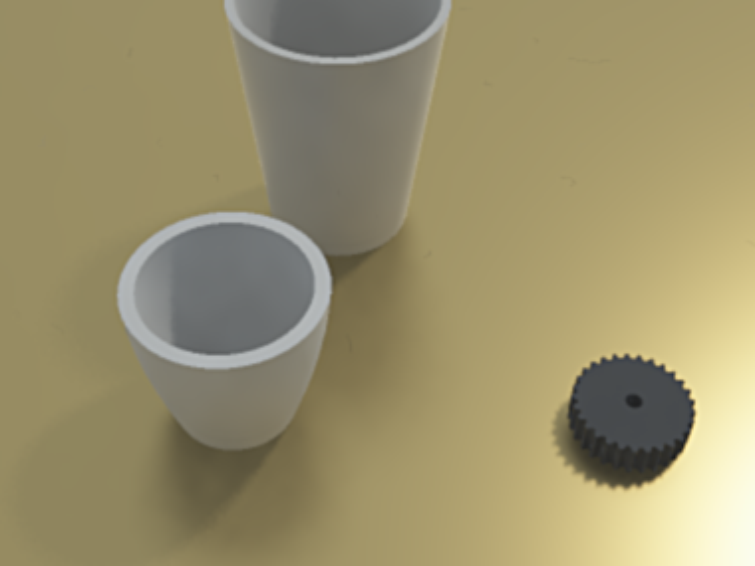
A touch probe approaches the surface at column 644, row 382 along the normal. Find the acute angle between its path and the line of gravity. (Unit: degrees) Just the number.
0

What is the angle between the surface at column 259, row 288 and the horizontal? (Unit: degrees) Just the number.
78

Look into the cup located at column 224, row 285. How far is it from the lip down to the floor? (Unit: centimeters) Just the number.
5.3

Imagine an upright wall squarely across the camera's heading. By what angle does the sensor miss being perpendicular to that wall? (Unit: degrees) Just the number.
43

